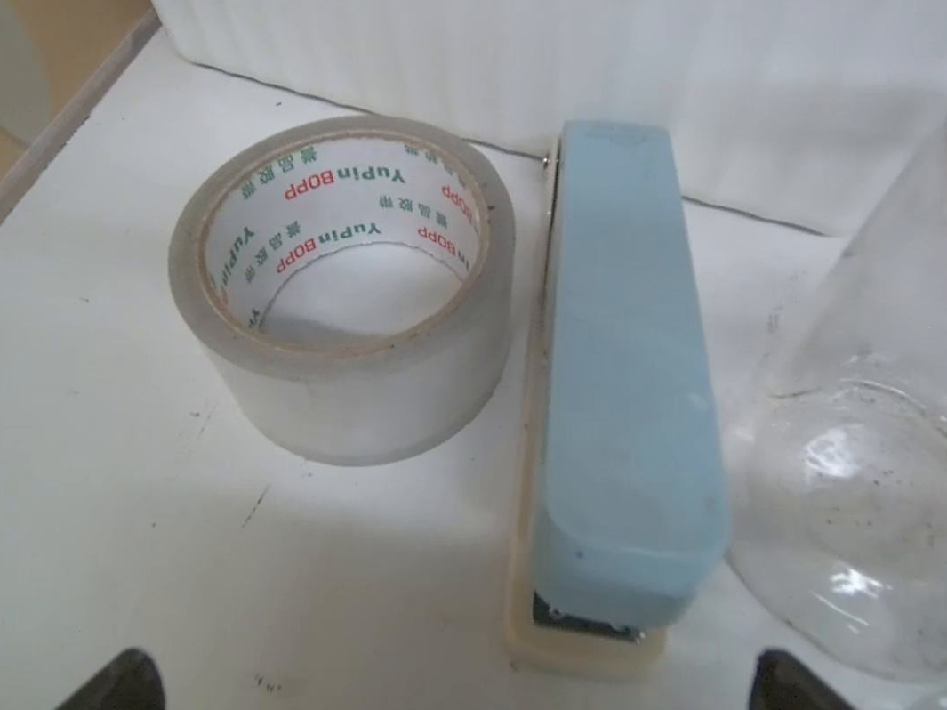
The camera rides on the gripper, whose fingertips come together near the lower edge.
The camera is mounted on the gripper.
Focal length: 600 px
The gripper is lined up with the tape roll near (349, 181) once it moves 3.6 cm to the left and 4.4 cm up.
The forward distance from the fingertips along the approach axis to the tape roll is 13.9 cm.
